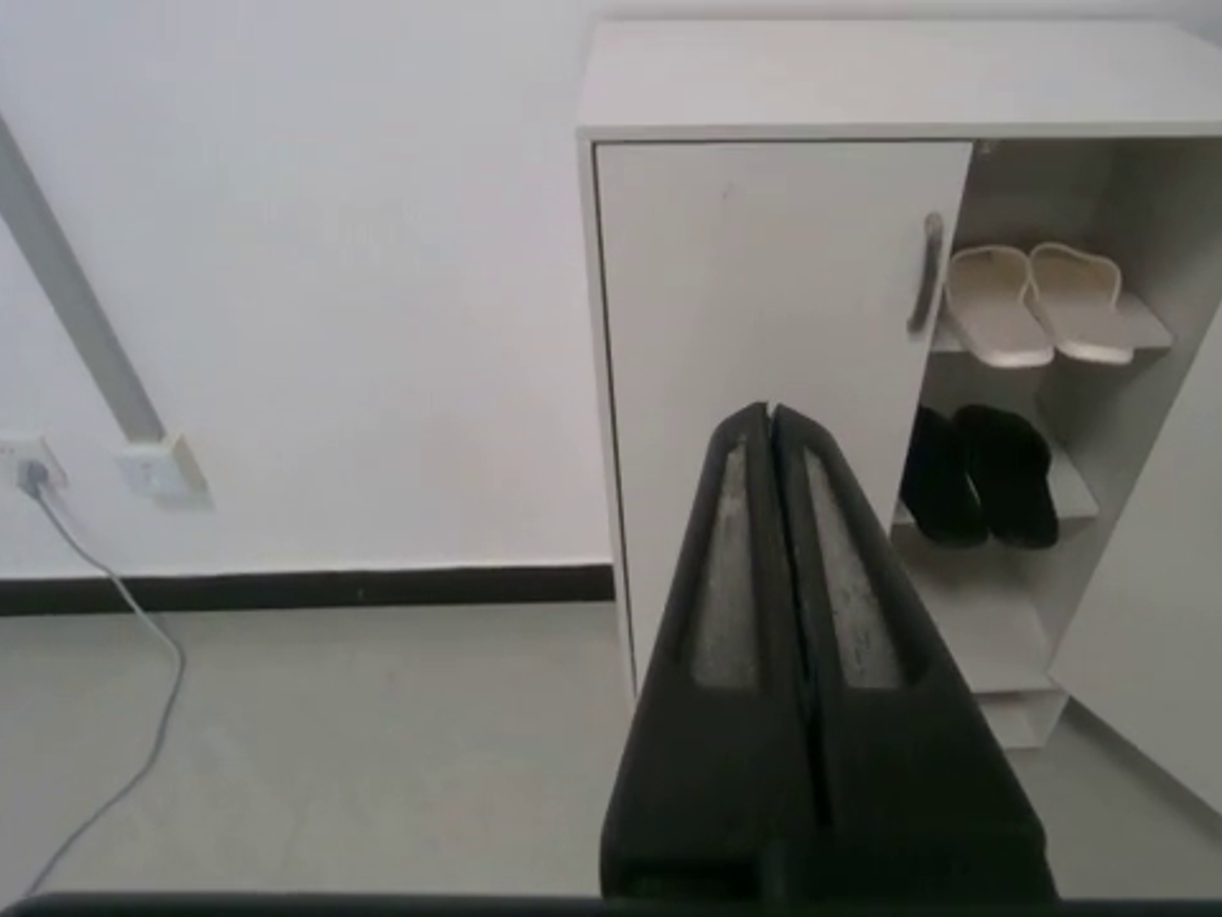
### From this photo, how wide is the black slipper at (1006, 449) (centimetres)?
8.7

